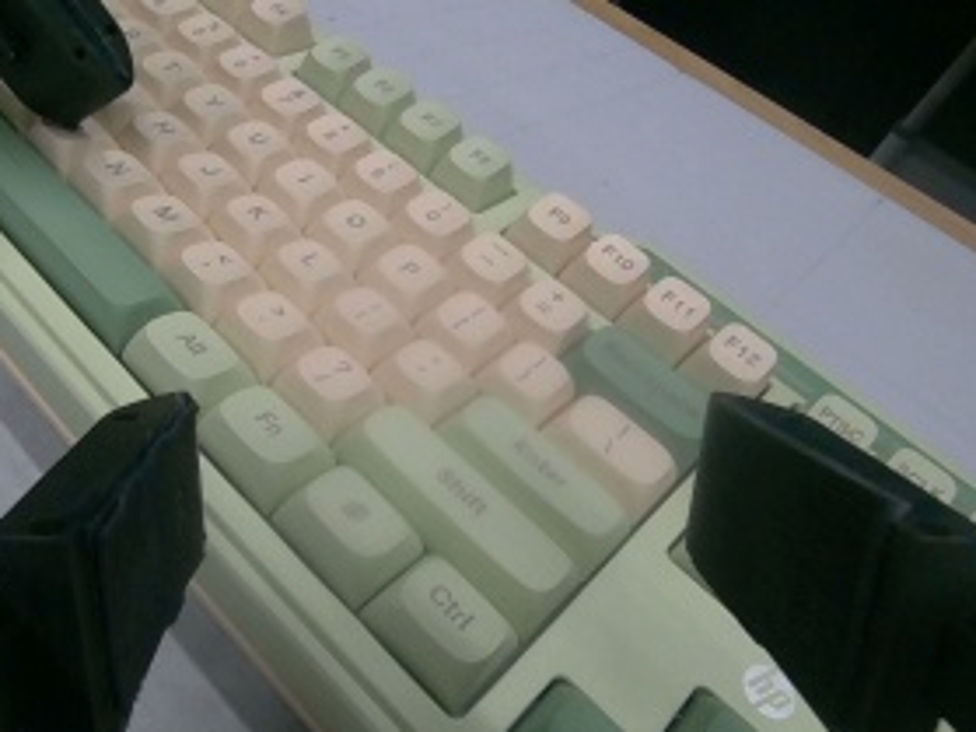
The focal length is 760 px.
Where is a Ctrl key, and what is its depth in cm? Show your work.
Position in the image: (432, 621)
Endpoints: (396, 586), (488, 677)
Size in pixels = √((488 - 396)² + (677 - 586)²) = 129 px
Actual size ≈ 2.1 cm
Distance = focal length × actual size / size in pixels = 760 × 2.1 / 129 = 12.4 cm
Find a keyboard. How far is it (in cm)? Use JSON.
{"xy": [271, 246], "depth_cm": 17.4}
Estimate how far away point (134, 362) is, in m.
0.150
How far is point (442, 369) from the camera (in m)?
0.160
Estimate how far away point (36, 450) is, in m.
0.157
